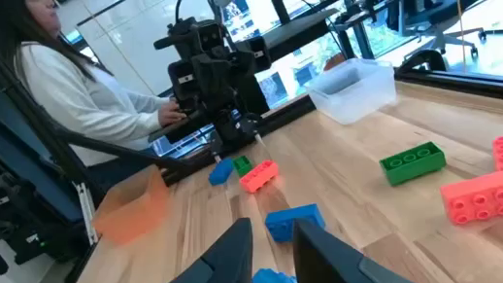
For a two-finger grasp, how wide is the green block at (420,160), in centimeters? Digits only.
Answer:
3.4
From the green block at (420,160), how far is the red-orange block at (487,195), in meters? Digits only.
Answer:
0.096
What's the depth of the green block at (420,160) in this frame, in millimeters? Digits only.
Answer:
357
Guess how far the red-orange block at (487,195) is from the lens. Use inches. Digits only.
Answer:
10.5
